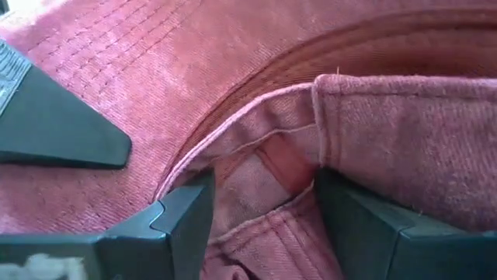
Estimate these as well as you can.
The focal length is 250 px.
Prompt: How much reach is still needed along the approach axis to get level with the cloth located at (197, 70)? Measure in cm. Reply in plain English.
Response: About 1.7 centimeters.

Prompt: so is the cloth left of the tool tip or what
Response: yes

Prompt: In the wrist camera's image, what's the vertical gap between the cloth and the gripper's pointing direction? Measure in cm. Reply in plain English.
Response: 4.6 centimeters up in the tool frame.

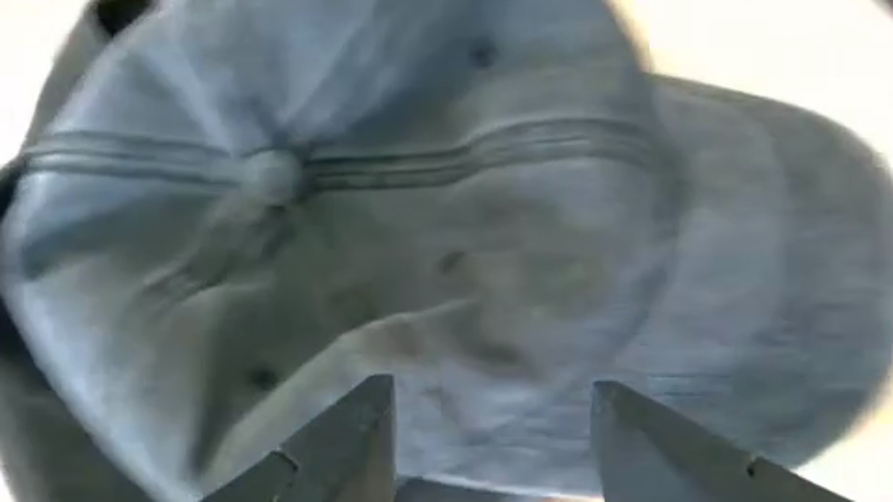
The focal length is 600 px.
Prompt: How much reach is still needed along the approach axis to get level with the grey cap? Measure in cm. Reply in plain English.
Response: About 13.4 centimeters.

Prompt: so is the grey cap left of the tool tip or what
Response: yes

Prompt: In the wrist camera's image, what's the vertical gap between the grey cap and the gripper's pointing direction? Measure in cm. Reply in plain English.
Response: 2.2 centimeters up in the tool frame.

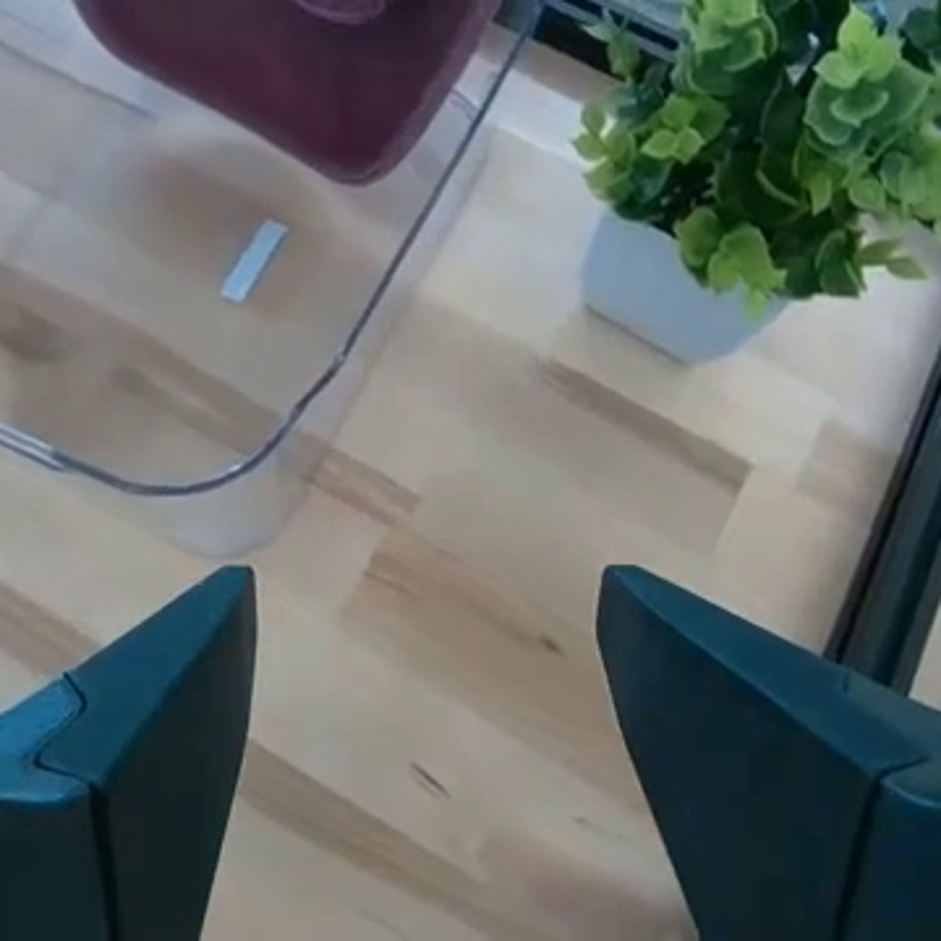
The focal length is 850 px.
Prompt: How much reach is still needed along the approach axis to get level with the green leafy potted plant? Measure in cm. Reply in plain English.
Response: About 15.7 centimeters.

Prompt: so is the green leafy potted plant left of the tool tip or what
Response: no

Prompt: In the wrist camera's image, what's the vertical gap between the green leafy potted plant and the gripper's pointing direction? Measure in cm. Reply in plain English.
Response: 5.8 centimeters up in the tool frame.

